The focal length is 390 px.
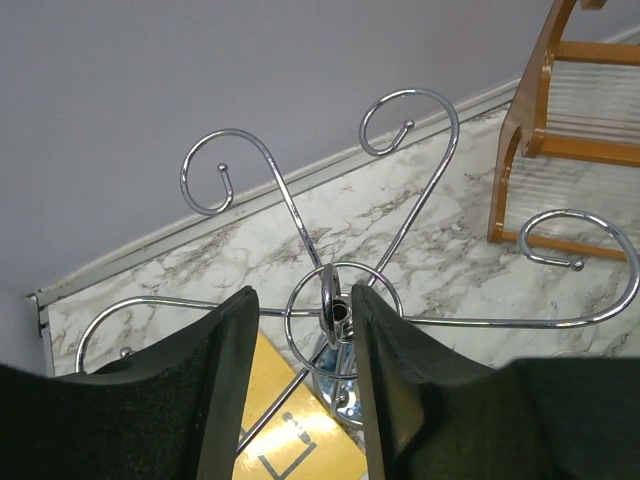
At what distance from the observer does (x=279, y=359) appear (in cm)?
48.9

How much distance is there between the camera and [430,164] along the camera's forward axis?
22.52 inches

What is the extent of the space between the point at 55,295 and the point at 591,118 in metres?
0.842

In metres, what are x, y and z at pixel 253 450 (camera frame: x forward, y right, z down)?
(0.455, -0.082, 0.240)

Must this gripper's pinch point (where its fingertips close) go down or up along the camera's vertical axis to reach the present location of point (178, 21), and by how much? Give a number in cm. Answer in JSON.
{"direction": "up", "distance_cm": 21.9}

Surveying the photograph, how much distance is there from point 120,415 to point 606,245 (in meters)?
0.585

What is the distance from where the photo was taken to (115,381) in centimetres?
6.2

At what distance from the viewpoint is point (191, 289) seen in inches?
21.96

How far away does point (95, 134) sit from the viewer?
0.416m

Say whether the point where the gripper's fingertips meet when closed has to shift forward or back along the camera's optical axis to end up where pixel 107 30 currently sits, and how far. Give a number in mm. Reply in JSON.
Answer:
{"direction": "forward", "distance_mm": 183}

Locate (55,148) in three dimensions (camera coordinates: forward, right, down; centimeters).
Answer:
(41.1, -28.4, -10.3)

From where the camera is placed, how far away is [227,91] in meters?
0.434

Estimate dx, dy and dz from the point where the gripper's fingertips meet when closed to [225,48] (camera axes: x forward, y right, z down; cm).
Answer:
(24.0, -9.1, -21.5)

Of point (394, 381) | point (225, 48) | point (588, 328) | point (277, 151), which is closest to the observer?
point (394, 381)

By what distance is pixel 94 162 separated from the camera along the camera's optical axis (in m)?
0.447

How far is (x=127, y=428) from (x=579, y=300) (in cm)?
54.2

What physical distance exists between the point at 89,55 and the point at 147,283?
1.064 ft

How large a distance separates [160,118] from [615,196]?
57.6 cm

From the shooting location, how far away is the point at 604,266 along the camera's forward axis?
1.583 ft

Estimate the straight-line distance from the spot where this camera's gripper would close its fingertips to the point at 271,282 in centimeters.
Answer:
40.1

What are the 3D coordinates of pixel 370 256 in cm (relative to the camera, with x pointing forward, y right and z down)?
(53.5, 6.4, 1.5)

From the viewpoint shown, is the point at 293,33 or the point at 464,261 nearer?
the point at 293,33

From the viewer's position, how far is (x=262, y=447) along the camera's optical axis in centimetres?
45.4

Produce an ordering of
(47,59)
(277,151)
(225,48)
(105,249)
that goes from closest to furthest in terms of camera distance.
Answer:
(47,59)
(225,48)
(277,151)
(105,249)

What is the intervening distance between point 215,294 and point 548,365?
546mm

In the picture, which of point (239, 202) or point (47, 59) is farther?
point (239, 202)

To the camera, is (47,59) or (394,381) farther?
(47,59)
